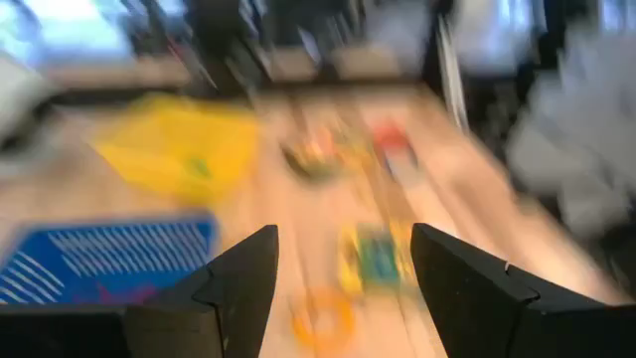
jaw tip to the yellow bin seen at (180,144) distance: 38.7 centimeters.
